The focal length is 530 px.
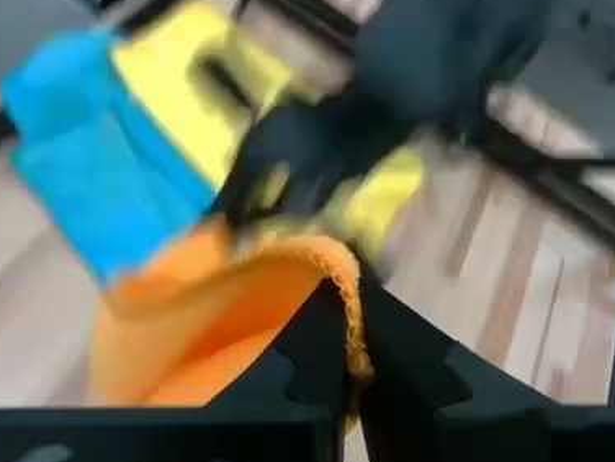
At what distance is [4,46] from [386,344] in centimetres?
181.5

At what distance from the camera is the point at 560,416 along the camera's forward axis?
1.42 inches

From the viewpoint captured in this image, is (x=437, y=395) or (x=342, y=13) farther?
(x=342, y=13)

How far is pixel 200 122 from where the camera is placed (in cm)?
60.5

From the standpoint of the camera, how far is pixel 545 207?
770 millimetres

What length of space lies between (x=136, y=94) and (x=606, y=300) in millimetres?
666

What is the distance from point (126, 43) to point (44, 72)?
0.10 meters

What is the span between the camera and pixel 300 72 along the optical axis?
70.8cm

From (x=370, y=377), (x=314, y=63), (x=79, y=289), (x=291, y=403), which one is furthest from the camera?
(x=314, y=63)

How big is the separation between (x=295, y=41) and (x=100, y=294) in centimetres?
44.2

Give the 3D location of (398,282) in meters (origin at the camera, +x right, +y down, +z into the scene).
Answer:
(0.104, 0.059, 0.617)

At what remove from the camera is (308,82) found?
70.5 centimetres

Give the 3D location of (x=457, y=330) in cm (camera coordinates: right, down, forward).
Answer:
(17.2, 11.3, 61.9)

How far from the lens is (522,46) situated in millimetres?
264

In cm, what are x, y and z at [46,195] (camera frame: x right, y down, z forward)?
(-25.4, -3.4, 50.5)

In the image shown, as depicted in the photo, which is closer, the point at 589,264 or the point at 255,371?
the point at 255,371

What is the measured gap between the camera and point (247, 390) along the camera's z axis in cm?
6.2

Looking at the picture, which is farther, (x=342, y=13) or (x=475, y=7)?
(x=342, y=13)

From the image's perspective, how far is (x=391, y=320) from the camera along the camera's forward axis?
85 mm

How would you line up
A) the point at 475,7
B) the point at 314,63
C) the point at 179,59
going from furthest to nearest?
the point at 314,63 > the point at 179,59 > the point at 475,7

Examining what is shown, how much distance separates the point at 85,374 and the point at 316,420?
0.47m

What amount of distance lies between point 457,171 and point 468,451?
0.72 m

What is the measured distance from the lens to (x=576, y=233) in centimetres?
77.0
